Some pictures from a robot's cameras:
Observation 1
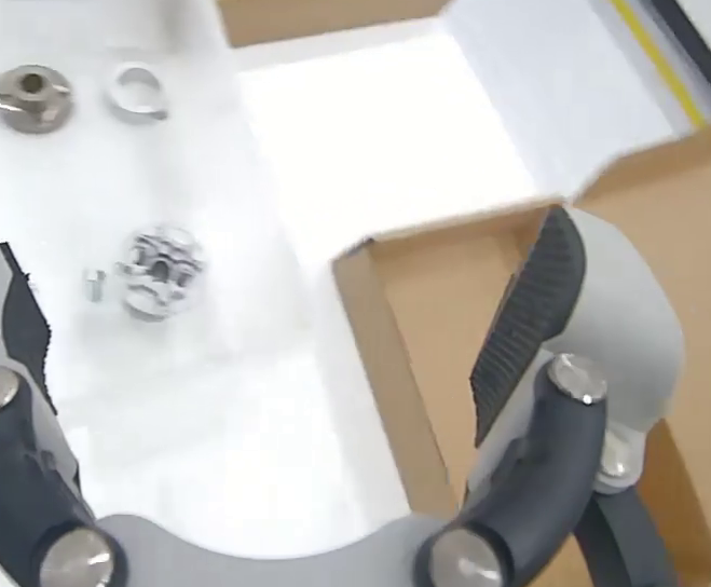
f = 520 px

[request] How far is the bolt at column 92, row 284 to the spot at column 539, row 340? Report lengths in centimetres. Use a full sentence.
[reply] In the real scene, the bolt at column 92, row 284 and the spot at column 539, row 340 are separated by 31.9cm, point to point.
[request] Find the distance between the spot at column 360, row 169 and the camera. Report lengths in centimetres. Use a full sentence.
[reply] From where the picture was taken, the spot at column 360, row 169 is about 45.2cm away.
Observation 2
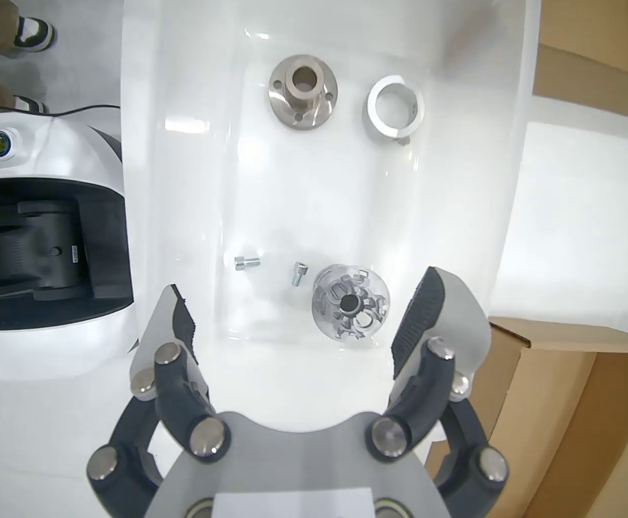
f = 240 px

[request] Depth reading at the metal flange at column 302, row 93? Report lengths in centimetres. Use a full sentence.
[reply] From where the picture was taken, the metal flange at column 302, row 93 is about 18.3cm away.
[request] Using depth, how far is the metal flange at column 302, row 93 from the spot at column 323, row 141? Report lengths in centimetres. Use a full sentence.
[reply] The distance from the metal flange at column 302, row 93 to the spot at column 323, row 141 is 4.3cm.
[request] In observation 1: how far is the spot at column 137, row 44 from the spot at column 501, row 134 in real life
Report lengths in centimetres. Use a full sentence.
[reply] The direct distance between the spot at column 501, row 134 and the spot at column 137, row 44 works out to 36.9cm.
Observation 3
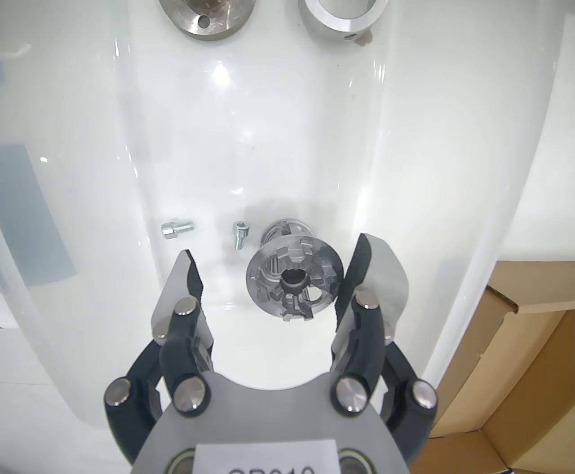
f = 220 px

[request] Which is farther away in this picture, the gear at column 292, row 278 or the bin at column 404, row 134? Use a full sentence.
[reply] Of the two, the gear at column 292, row 278 and the bin at column 404, row 134, the farther is the bin.
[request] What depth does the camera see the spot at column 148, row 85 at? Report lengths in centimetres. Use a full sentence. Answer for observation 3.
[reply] The distance between the lens and the spot at column 148, row 85 is 13.4cm.
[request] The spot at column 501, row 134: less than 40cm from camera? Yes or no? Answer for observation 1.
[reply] no
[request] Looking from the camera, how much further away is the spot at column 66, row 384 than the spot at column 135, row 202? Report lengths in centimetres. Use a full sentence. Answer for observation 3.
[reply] The camera's distance to the spot at column 66, row 384 is greater than its distance to the spot at column 135, row 202 by 8.7cm.
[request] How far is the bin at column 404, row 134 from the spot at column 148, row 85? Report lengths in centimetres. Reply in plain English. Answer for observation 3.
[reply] Straight-line distance, the bin at column 404, row 134 to the spot at column 148, row 85: 18.1cm.
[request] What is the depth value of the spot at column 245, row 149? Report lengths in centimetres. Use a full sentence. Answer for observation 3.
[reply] From where the picture was taken, the spot at column 245, row 149 is about 15.2cm away.
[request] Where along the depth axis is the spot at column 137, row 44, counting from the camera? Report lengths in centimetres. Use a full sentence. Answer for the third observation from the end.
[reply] Along the camera's viewing axis, the spot at column 137, row 44 is 38.0cm out.
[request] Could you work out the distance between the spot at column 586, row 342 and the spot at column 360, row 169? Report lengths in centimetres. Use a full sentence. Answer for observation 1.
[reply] From the spot at column 586, row 342 to the spot at column 360, row 169 it is 38.2cm.
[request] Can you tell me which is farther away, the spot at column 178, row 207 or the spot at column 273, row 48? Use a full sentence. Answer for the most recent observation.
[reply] Of the spot at column 178, row 207 and the spot at column 273, row 48, the more distant from the viewpoint is the spot at column 178, row 207.
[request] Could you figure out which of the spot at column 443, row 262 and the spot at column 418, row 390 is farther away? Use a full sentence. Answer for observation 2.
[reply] Depth comparison of the spot at column 443, row 262 and the spot at column 418, row 390: the farther is the spot at column 443, row 262.
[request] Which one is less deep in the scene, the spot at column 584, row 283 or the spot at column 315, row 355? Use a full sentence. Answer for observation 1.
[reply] Depth-wise, of the spot at column 584, row 283 and the spot at column 315, row 355, the nearer is the spot at column 584, row 283.
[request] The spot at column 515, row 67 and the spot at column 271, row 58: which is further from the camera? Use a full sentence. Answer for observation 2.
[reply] Of the two, the spot at column 515, row 67 and the spot at column 271, row 58, the farther is the spot at column 271, row 58.
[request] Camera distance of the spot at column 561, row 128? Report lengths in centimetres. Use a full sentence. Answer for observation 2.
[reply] The distance between the lens and the spot at column 561, row 128 is 23.1cm.
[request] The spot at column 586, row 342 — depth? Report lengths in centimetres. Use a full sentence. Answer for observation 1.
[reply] The camera is separated from the spot at column 586, row 342 by 8.7cm.
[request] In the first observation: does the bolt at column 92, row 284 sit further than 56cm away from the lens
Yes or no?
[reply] no
